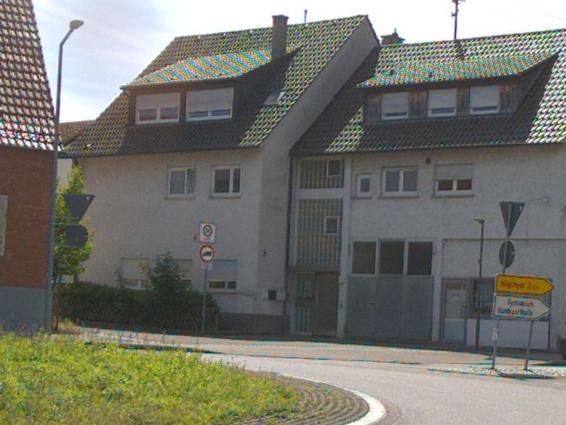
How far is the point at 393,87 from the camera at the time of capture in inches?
1780

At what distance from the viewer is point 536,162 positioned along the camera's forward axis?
40421 mm

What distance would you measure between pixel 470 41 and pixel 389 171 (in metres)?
6.61

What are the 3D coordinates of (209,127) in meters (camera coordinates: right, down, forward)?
(-2.65, -2.93, 47.21)

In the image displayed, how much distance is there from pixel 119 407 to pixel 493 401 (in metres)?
7.21

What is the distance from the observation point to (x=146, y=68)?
5430 cm

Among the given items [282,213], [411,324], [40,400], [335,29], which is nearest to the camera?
[40,400]

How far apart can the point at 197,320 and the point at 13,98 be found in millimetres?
11329

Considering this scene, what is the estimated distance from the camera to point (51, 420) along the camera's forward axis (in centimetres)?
1097

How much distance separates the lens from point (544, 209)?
40.1m

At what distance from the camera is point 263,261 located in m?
44.6

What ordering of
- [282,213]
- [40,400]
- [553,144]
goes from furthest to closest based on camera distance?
[282,213], [553,144], [40,400]

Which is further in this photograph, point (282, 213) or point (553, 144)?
point (282, 213)

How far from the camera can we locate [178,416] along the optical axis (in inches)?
474

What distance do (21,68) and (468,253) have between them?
1522 centimetres

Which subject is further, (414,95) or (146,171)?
(146,171)

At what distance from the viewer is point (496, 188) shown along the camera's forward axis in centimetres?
4122

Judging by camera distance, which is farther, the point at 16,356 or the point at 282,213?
the point at 282,213

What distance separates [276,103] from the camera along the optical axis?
46298 mm

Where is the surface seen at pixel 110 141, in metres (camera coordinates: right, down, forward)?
(-6.56, -2.55, 49.60)

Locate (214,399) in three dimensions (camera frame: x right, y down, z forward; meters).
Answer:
(-0.72, 1.88, 13.53)

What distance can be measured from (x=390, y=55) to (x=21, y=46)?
663 inches

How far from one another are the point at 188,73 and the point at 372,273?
1139 centimetres
